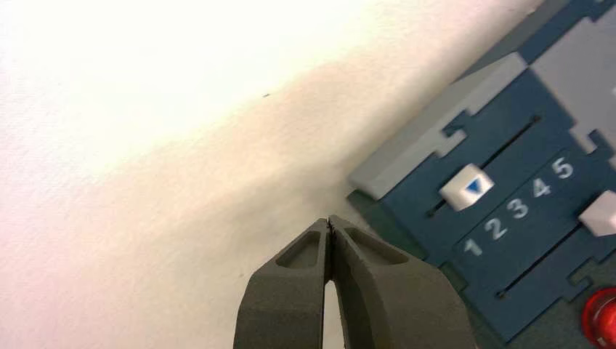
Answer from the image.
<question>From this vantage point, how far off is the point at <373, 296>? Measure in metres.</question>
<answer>From the lens, the point at <373, 296> is about 0.078 metres away.</answer>
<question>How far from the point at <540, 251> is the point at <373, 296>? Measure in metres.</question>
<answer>As the crow flies, the point at <373, 296> to the point at <540, 251> is 0.131 metres.</answer>
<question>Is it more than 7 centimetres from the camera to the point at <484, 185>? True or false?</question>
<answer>True.</answer>
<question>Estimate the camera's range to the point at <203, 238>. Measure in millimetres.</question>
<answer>The distance from the camera to the point at <203, 238> is 247 millimetres.</answer>
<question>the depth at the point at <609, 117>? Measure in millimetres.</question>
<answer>In this image, the depth of the point at <609, 117> is roughly 157 millimetres.</answer>
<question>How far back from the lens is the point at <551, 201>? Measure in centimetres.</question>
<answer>The z-distance from the camera to the point at <551, 201> is 15.8 centimetres.</answer>
